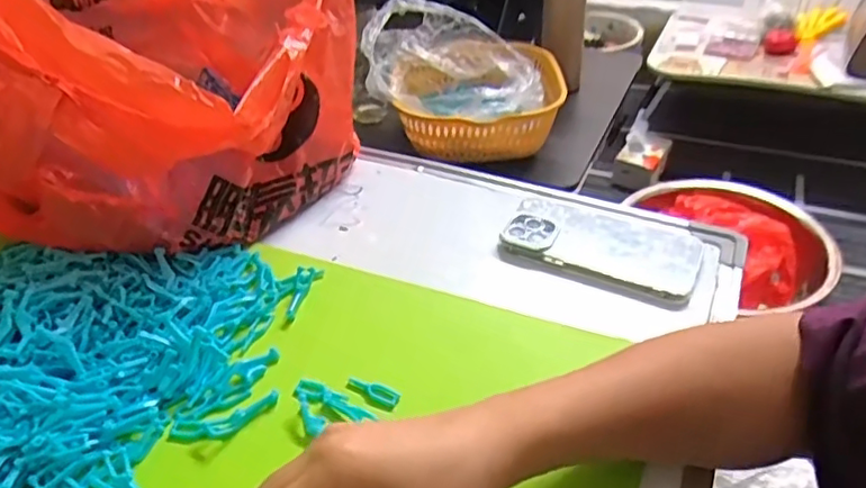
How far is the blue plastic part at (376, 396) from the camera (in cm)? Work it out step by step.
Opposite edges: (346, 383), (398, 403)
True size across the line of sight ≈ 3.8 cm
Size in pixels = √((398 − 346)² + (403 − 383)²) = 56 px
Focal length ≈ 650 px
Distance = focal length × true size ÷ size in pixels = 650 × 3.8 ÷ 56 = 44.1 cm
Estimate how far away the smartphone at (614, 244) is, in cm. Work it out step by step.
Opposite edges: (510, 219), (697, 277)
True size across the line of sight ≈ 17.3 cm
Size in pixels = √((697 − 510)² + (277 − 219)²) = 196 px
Distance = focal length × true size ÷ size in pixels = 650 × 17.3 ÷ 196 = 57.4 cm
